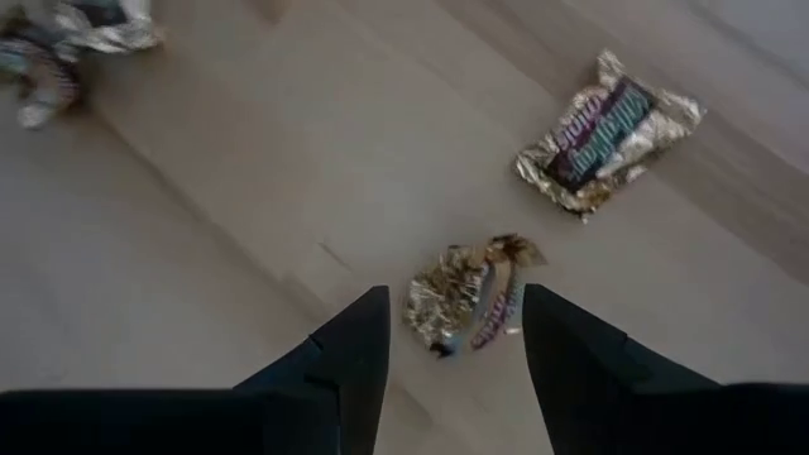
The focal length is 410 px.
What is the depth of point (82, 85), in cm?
16.5
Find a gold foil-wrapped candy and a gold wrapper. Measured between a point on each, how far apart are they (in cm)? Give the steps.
Gold foil-wrapped candy: at (464, 292), depth ≈ 12.6 cm
Gold wrapper: at (627, 119), depth ≈ 12.5 cm
Gap in the image plane ≈ 7.3 cm
Depth gap = 12.6 - 12.5 = 0.1 cm
Distance = √(gap in the image plane² + depth gap²) = √(7.3² + 0.1²) = 7.3 cm
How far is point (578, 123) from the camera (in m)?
0.129
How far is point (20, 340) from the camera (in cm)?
16.6
